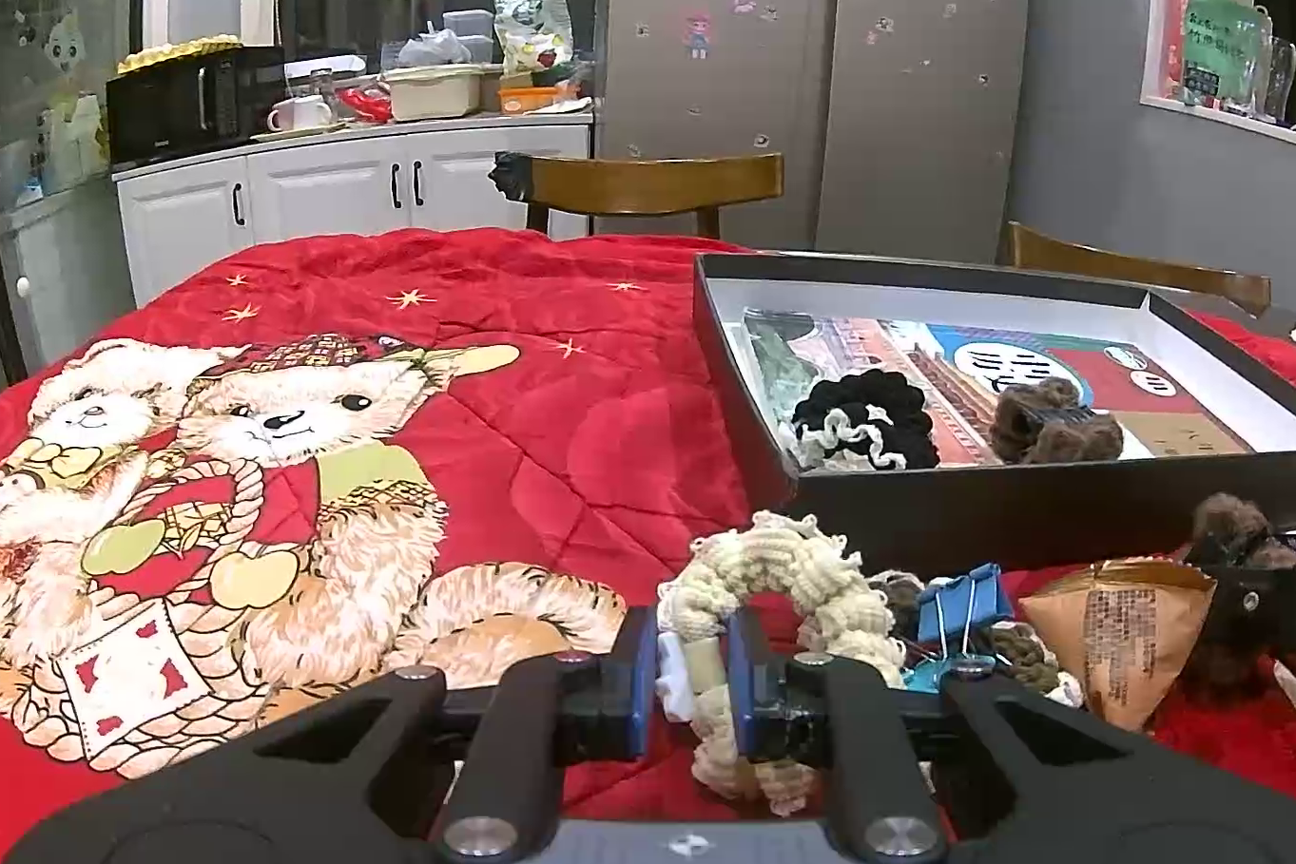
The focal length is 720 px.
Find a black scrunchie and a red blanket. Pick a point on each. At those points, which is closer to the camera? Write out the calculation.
Black scrunchie: at (907, 433), depth ≈ 25.2 cm
Red blanket: at (515, 394), depth ≈ 32.2 cm
Depths: 25.2 < 32.2
Closer: black scrunchie
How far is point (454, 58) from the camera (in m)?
1.572
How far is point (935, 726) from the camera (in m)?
0.088
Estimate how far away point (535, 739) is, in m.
0.077
